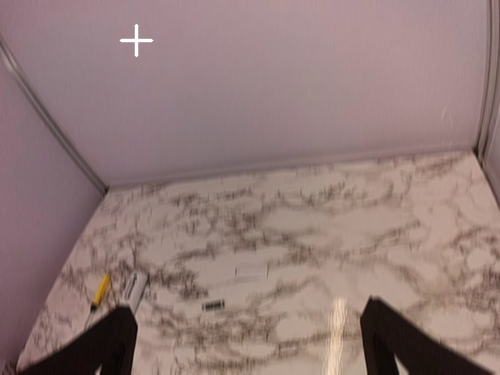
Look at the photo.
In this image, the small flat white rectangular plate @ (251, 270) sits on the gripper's right.
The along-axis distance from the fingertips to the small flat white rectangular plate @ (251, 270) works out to 11.5 inches.
